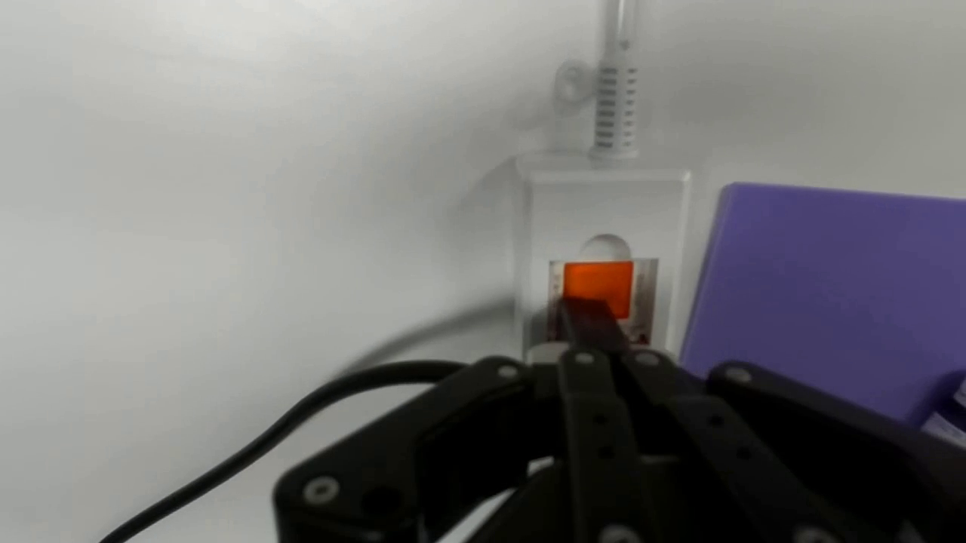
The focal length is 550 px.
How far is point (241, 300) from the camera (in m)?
0.21
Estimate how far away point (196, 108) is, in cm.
18.5
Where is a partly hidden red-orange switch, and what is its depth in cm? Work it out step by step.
Location: (595, 280)
Opposite edges: (563, 290), (632, 290)
Apparent span = 632 - 563 = 69 px
Real span ~ 2.1 cm
Depth = focal length * real span / apparent span = 550 * 2.1 / 69 = 16.7 cm
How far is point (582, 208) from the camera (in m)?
0.16
